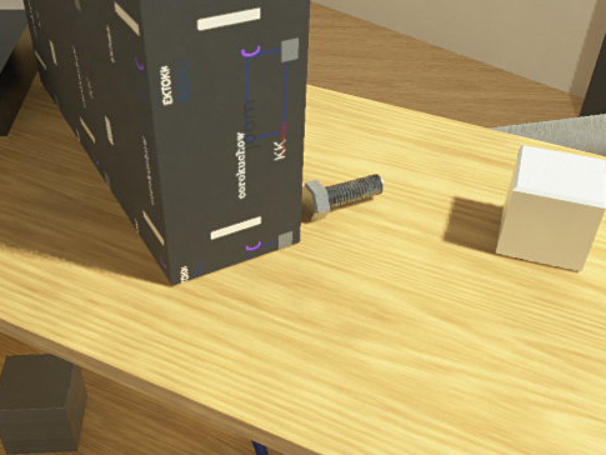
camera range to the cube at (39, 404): 52.2 cm.
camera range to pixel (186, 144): 24.9 cm.
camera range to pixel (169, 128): 24.1 cm.
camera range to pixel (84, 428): 57.1 cm.
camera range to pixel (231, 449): 56.1 cm.
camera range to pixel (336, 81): 272.6 cm.
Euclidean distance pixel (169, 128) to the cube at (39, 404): 35.9 cm.
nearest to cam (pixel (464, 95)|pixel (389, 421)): Pixel (389, 421).
